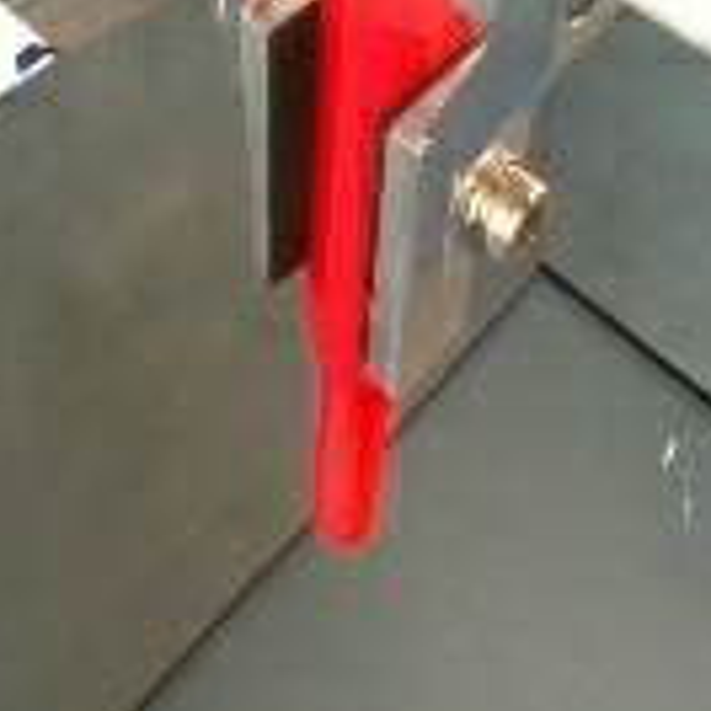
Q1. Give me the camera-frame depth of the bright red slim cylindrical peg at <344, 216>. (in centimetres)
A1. ~13.6 centimetres.

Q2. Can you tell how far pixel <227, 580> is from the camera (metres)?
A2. ~0.411 metres.

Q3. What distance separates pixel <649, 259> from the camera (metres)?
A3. ~0.527 metres.

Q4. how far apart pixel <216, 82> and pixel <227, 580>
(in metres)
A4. ~0.185 metres.

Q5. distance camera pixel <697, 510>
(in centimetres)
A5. ~46.9 centimetres.

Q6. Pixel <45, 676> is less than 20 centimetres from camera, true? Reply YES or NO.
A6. NO.

